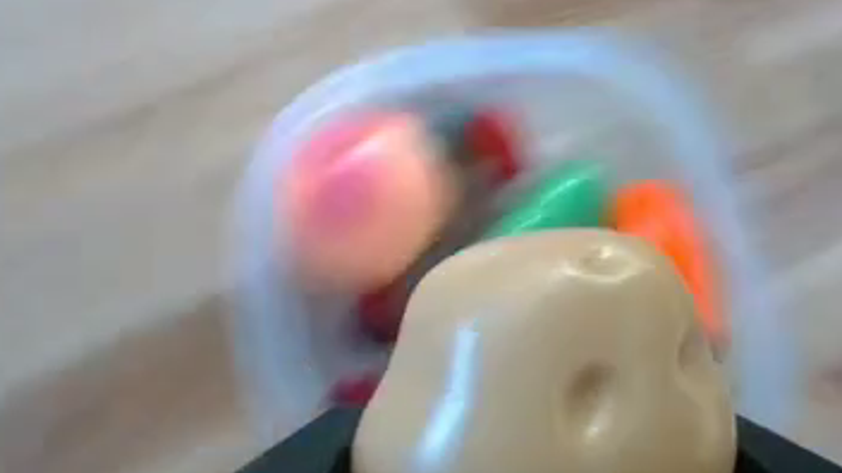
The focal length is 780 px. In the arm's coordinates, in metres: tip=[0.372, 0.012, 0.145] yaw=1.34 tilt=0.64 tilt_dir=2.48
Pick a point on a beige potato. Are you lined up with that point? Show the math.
Beige potato: pixel (541, 459)
Spot straight below the gripper: (542, 445)
Gap right in the image ~ -0.012 m
Gap up in the image ~ -0.003 m
Image right, in the arm's axes = (cos(yaw), sin(yaw)) = (cos(1.34), sin(1.34)) = (0.229, 0.973)
Image up, in the arm's axes = (-sin(yaw), cos(yaw)) = (-0.973, 0.229)
Move = gap right * image right + gap up * image up = -0.012 * (0.229, 0.973) + (-0.003) * (-0.973, 0.229) = (0.000, -0.012) m
Goal = tip + move = (0.372, 0.012) + (0.000, -0.012) = (0.372, 0.000) m
Distance to move = sqrt(0.000**2 + (-0.012)**2) = 0.012 m
Lined up (within 0.02 m)? 0.012 < 0.02, so yes
